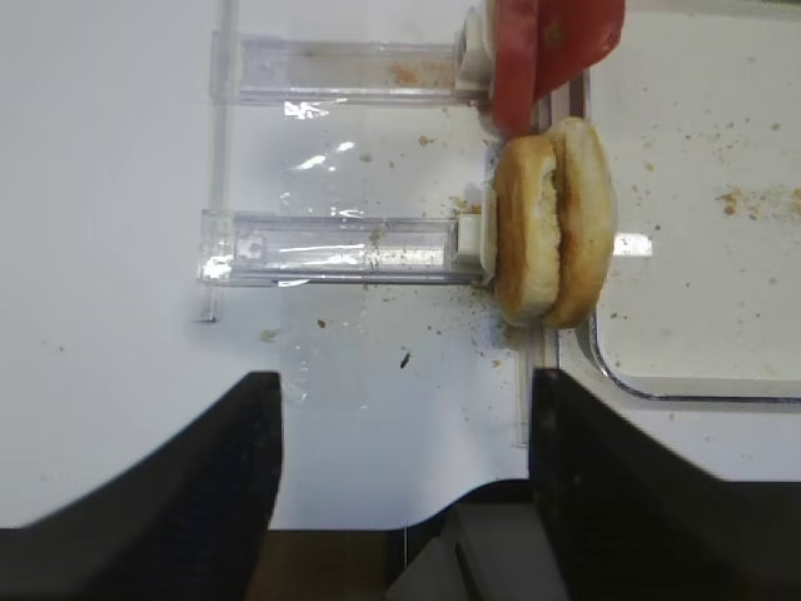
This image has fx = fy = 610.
(1) Lateral offset, tool tip to the bun at [527, 266] (cm)? Just the number. Use signs: + is left.
Solution: -5.1
(2) Advance the TCP 27 centimeters along its approach direction: would it remain short of the bun at [527, 266]?
Solution: No.
